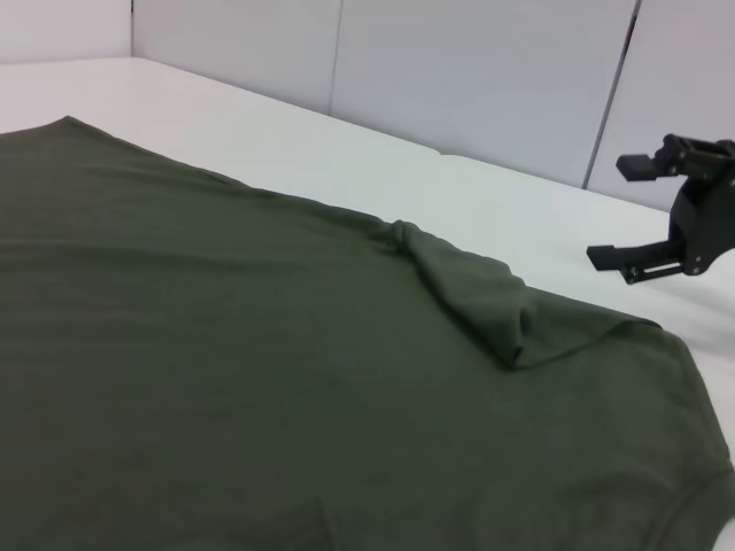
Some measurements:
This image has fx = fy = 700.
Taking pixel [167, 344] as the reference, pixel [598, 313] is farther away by 11 centimetres.
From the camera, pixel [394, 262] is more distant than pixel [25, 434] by 24 centimetres.
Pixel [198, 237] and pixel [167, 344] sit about 16 centimetres from each other.
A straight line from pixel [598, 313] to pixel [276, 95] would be 68 centimetres long.
